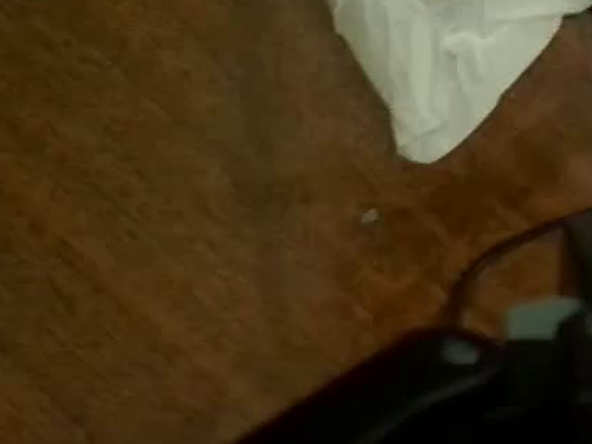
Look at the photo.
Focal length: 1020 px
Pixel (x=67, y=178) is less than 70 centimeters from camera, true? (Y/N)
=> Y.
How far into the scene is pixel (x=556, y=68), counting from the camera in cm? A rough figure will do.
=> About 31 centimeters.
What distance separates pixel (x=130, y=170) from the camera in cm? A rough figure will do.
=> About 32 centimeters.
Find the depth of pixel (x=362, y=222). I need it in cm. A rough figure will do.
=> About 31 centimeters.
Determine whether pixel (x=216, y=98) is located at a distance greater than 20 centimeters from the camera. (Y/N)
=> Y.
